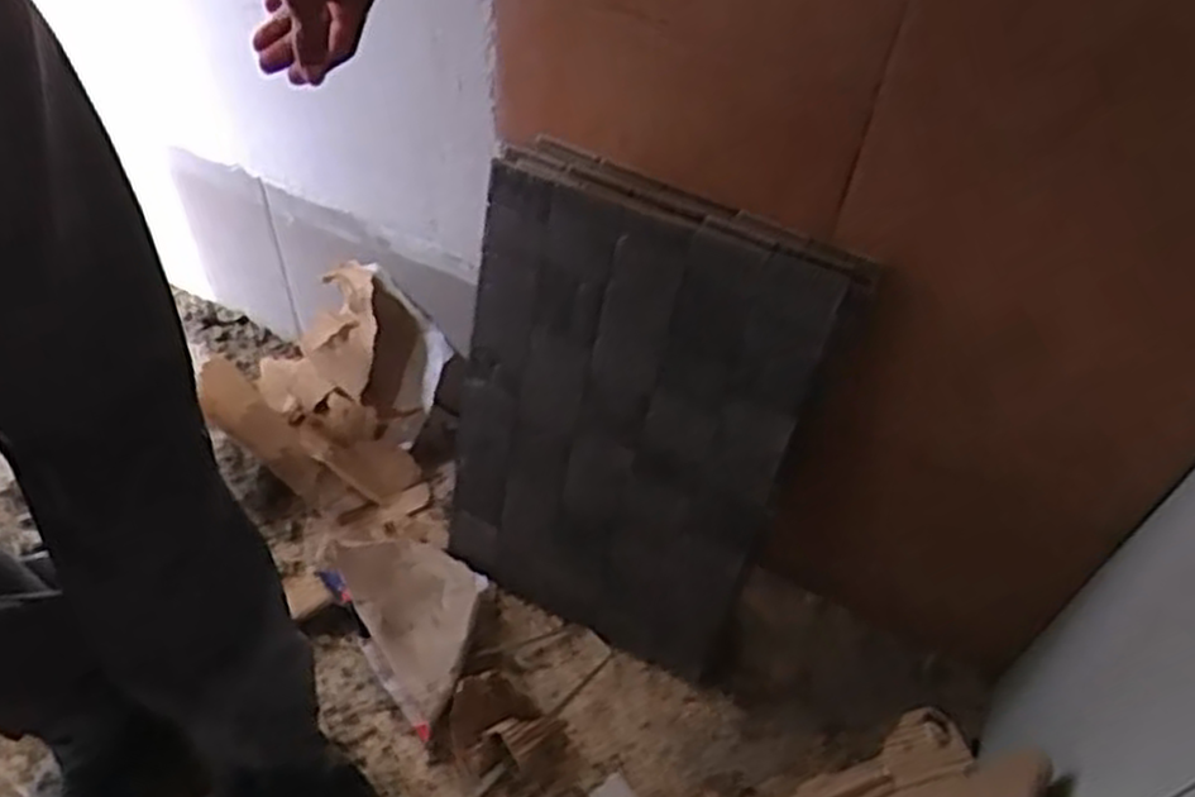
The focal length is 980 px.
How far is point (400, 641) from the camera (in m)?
0.982
